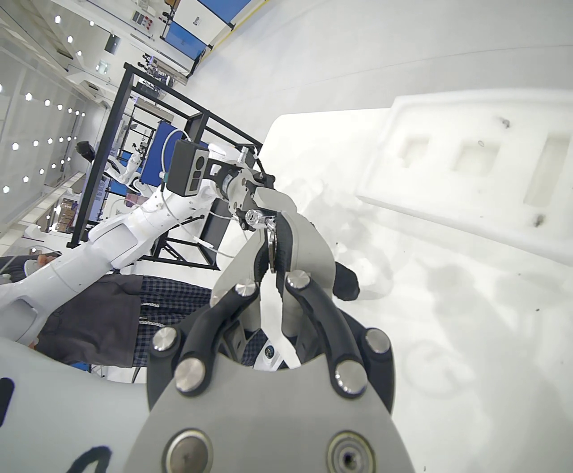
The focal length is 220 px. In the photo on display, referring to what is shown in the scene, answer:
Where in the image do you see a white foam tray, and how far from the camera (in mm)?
(470, 196), 281 mm

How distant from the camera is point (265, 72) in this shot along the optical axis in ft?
7.327

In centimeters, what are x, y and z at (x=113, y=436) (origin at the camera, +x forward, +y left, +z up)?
(28.9, 24.6, -31.2)

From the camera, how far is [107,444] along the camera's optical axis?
27.6 centimetres

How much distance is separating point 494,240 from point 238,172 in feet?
1.251

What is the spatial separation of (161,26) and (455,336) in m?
6.435

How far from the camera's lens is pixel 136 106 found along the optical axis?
13.253 feet

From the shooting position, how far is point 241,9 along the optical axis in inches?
127.52

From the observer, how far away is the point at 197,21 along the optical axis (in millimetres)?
3644

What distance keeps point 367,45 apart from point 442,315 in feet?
5.408

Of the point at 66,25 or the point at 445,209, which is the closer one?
the point at 445,209

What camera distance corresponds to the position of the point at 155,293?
78.6cm

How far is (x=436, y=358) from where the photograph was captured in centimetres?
29.0

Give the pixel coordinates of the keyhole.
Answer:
(252, 218)

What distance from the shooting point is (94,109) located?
486.7 centimetres

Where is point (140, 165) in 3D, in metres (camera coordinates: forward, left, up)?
(2.429, 1.578, 0.713)

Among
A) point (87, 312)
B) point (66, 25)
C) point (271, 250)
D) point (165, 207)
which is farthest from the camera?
point (66, 25)

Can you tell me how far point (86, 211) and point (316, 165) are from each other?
944 mm

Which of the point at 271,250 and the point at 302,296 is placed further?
the point at 271,250
